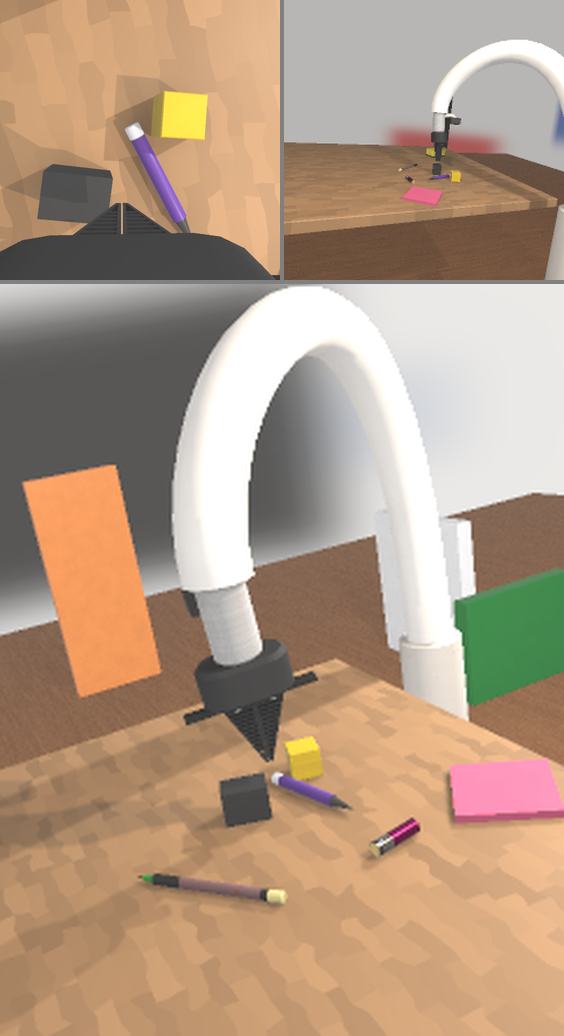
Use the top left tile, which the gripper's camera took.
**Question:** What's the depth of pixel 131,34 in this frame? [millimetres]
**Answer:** 202 mm

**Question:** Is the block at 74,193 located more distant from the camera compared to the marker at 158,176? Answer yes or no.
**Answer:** no

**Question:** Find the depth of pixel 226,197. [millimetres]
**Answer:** 221 mm

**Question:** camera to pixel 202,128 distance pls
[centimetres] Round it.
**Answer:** 18 cm

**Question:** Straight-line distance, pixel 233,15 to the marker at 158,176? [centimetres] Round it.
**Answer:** 15 cm

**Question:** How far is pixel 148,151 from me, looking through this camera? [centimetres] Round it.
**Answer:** 20 cm

